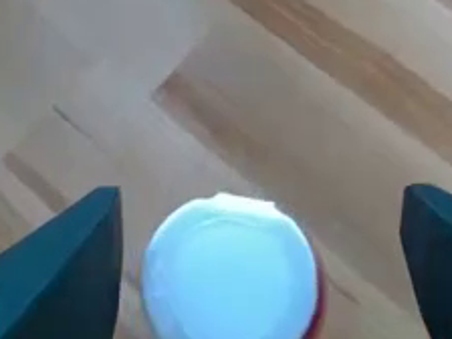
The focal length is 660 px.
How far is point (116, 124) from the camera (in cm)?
21.1
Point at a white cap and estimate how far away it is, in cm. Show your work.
Pixel: (229, 269)
Edge pixels: (144, 286), (317, 286)
Apparent span = 317 - 144 = 173 px
True span ≈ 2.6 cm
Distance from the camera = focal length · true span / apparent span = 660 · 2.6 / 173 = 9.9 cm
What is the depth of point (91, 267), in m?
0.084
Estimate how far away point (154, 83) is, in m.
0.215
